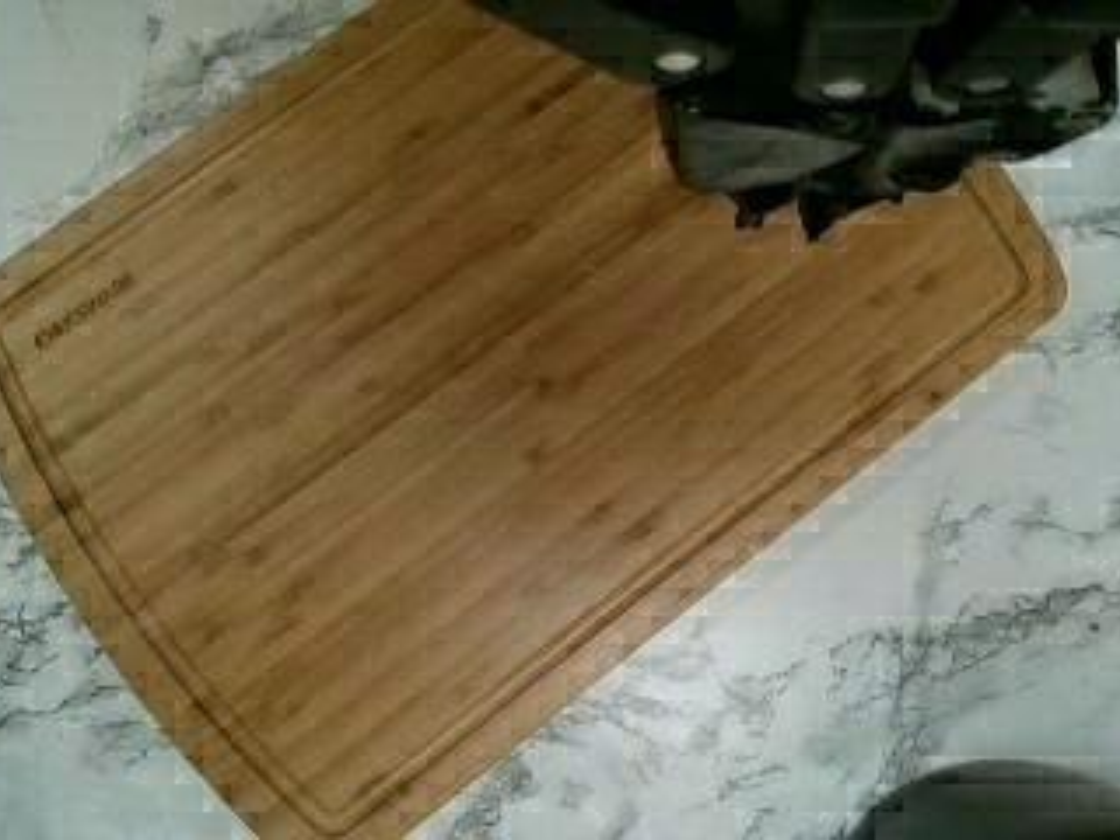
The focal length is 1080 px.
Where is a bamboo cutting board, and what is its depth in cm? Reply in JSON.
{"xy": [453, 404], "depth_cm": 45.1}
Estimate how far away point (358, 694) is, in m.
0.43
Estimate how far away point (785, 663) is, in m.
0.45
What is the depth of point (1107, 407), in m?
0.47
